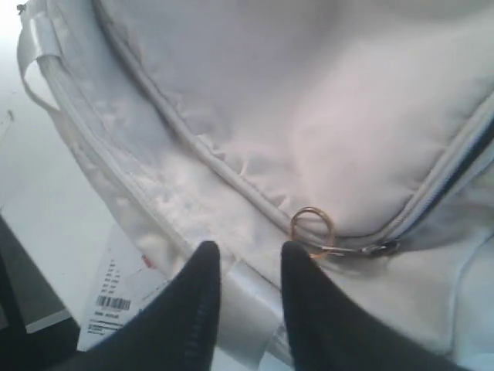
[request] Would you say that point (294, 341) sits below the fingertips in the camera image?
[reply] yes
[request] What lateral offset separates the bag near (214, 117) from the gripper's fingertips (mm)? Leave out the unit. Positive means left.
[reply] +25
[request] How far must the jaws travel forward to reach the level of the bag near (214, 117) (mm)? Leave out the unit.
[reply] 202
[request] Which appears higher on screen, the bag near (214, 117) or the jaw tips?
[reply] the bag near (214, 117)
